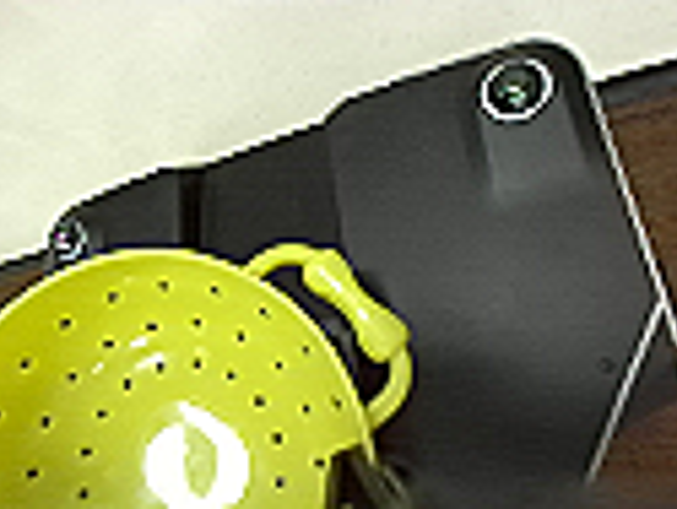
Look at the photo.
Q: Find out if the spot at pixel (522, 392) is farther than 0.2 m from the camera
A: yes
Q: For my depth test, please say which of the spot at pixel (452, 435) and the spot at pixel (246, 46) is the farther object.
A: the spot at pixel (246, 46)
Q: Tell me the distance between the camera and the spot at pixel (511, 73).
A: 0.42 m
